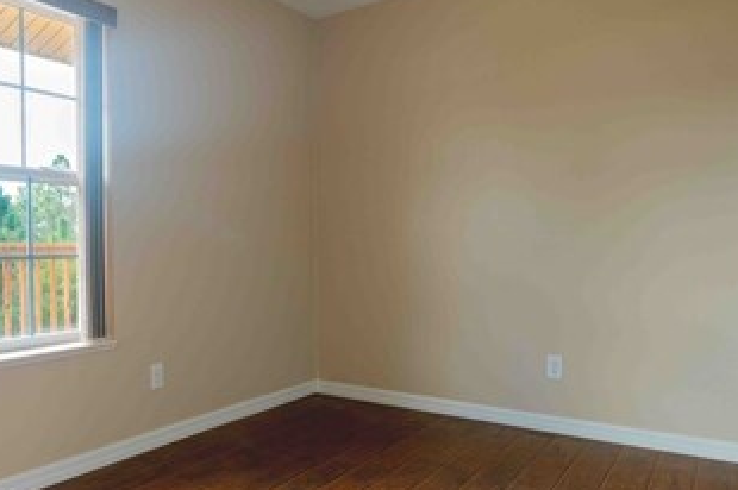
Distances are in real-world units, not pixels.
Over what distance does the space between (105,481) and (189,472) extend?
366 millimetres

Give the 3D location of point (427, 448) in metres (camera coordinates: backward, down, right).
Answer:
(-3.14, 1.02, 0.26)

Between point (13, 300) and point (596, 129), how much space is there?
295 centimetres

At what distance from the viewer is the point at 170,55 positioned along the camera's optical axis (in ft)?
9.99

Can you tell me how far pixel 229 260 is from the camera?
11.3ft

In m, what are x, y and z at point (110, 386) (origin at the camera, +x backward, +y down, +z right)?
(-2.69, 0.67, -1.23)

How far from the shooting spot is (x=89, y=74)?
2646 millimetres

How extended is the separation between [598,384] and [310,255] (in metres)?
1.88

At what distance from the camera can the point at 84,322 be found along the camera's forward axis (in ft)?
8.70

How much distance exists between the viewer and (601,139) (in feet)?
11.0

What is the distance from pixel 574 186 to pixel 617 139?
30cm

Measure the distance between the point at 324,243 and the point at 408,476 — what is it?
182cm

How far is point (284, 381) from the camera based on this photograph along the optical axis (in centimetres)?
391

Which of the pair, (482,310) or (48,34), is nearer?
(48,34)

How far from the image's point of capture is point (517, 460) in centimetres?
302

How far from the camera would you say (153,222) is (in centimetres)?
294

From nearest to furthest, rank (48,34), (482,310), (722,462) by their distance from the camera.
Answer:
(48,34) < (722,462) < (482,310)

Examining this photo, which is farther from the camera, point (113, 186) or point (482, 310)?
point (482, 310)

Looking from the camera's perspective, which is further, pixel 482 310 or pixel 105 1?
pixel 482 310

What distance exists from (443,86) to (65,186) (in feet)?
7.35

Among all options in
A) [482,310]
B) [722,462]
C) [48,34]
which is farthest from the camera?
[482,310]

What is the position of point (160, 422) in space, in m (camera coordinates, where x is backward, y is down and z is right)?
(-2.97, 0.91, -1.08)

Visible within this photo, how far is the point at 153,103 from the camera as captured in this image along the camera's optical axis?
2.94m
